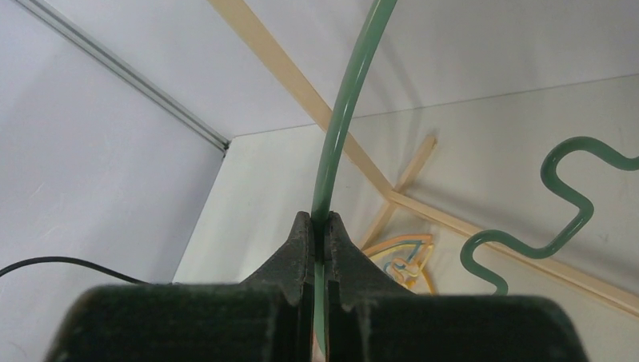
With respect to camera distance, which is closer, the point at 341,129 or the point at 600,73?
the point at 341,129

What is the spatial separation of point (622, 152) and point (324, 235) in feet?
1.76

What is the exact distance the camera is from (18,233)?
0.69 m

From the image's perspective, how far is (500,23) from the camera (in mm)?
487

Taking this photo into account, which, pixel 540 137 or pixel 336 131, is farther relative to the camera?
pixel 540 137

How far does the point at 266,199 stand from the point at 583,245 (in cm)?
60.4

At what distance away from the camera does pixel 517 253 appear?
457 millimetres

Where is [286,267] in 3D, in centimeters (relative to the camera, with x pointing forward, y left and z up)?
(8.7, 0.8, -2.2)

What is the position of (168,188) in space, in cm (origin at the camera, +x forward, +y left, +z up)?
(94.5, 41.3, -2.0)

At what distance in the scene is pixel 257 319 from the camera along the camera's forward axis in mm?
32

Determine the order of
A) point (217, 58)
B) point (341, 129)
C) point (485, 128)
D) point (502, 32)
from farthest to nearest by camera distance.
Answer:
point (217, 58), point (485, 128), point (502, 32), point (341, 129)

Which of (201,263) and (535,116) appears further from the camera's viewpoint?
(201,263)

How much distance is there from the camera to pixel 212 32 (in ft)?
2.16

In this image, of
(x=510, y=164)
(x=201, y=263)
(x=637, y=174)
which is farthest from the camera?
(x=201, y=263)

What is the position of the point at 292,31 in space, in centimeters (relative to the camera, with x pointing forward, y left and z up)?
(60.5, 4.8, 26.4)

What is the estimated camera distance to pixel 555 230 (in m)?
0.46

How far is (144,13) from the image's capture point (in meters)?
0.66

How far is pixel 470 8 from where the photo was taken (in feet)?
1.57

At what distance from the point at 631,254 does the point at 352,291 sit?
0.50m

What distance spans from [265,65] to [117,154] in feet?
2.14

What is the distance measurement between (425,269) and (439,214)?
0.09 m

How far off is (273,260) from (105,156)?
88.4cm

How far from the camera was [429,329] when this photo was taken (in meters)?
0.03
